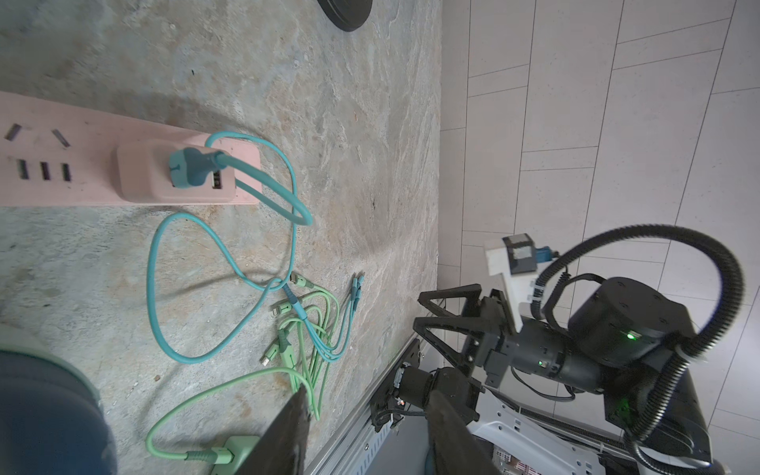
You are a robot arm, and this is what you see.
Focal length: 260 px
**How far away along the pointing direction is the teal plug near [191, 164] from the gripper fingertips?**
4.5 centimetres

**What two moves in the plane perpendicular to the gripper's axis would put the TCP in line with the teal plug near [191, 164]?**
left: 7.0 centimetres / up: 6.9 centimetres

